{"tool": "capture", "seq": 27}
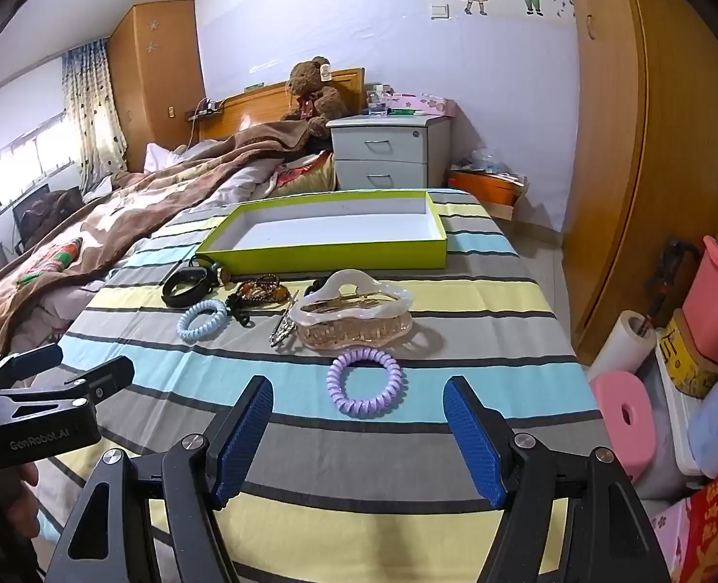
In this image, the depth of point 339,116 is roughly 119 cm.
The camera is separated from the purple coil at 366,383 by 20 cm.
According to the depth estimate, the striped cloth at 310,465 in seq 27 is 15 cm from the camera.
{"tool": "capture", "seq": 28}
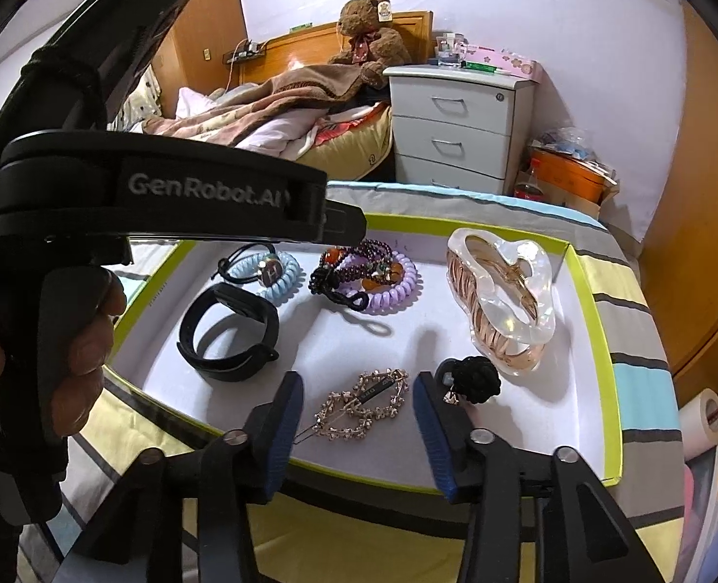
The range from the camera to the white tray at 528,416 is 12 cm.
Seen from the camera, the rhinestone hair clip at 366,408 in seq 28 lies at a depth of 13 cm.
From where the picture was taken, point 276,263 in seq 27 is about 30 cm away.
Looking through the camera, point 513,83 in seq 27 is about 98 cm away.
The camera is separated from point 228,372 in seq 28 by 14 cm.
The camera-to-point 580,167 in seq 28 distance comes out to 74 cm.
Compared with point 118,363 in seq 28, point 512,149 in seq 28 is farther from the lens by 58 cm.
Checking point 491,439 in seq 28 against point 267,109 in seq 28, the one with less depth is point 491,439 in seq 28.
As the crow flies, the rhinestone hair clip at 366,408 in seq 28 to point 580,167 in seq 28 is 107 cm.
